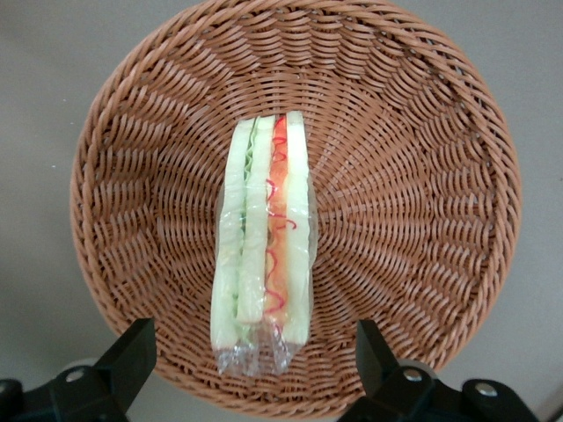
Operator: the 3d offset from hand to the basket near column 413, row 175 in hand frame
Write numbers in words.
Robot: Right by eleven centimetres, up by seven centimetres and forward by eleven centimetres.
Operator: What movement along the gripper's own three axes takes its tips to the sandwich? Write numbers in words.
Robot: Right by zero centimetres, up by four centimetres and forward by two centimetres.
